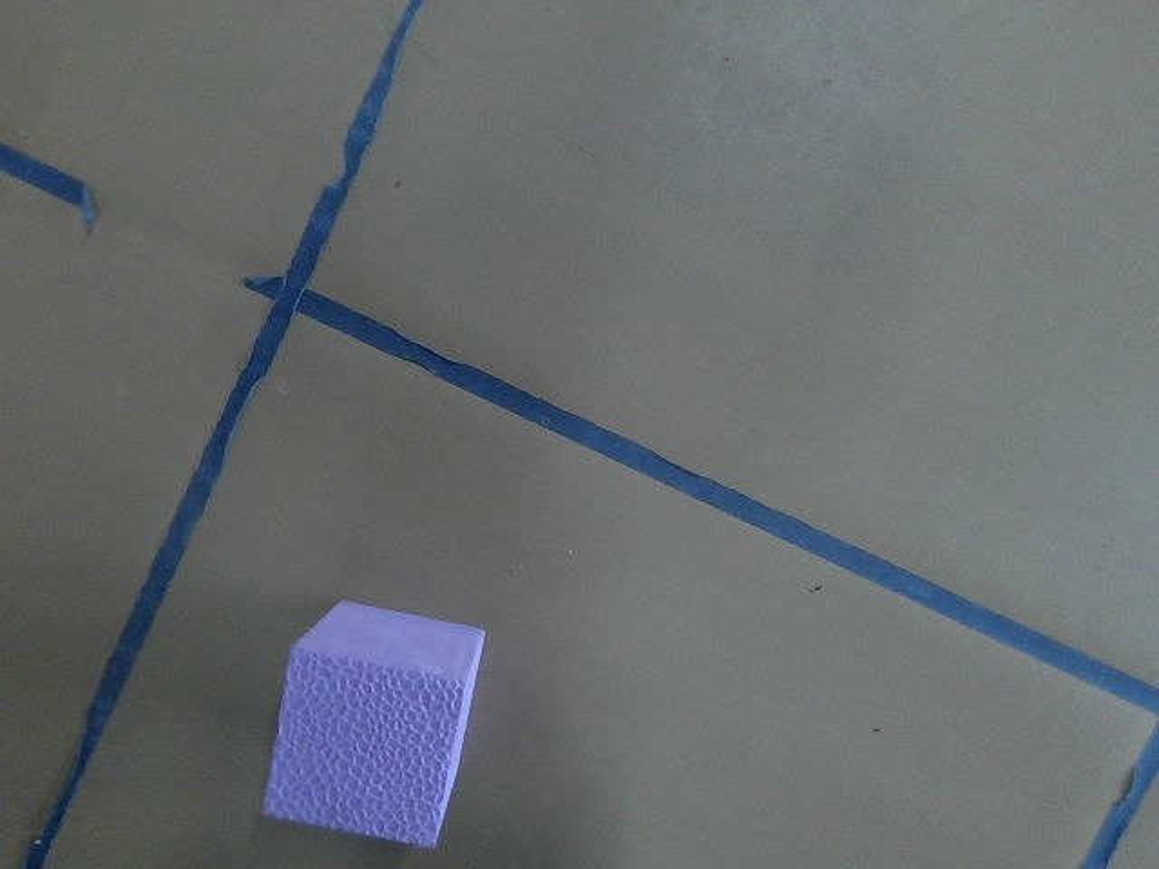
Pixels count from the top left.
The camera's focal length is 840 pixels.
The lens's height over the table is 33.7 cm.
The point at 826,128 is 0.0 cm above the table.
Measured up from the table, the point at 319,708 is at 6.1 cm.
